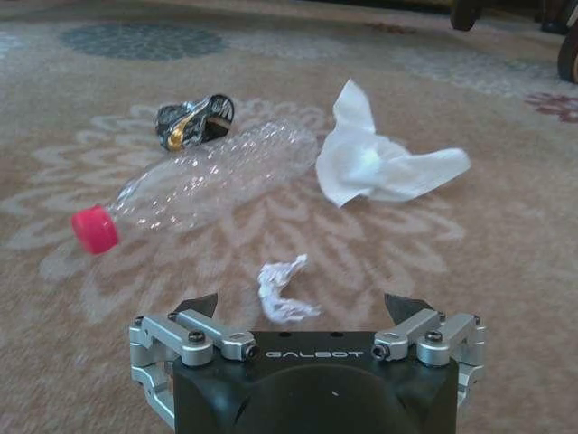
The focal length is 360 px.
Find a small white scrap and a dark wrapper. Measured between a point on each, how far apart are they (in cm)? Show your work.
Small white scrap: pixel (275, 308), depth ≈ 23.5 cm
Dark wrapper: pixel (194, 120), depth ≈ 39.5 cm
Offset across the image ≈ 19.5 cm
Depth offset = 39.5 - 23.5 = 16.0 cm
Straight-line distance = √(offset across the image² + depth offset²) = √(19.5² + 16.0²) = 25.2 cm
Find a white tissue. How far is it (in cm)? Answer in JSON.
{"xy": [379, 163], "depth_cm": 35.2}
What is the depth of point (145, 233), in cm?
26.7
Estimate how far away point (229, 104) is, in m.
0.40
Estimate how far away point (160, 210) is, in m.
0.26
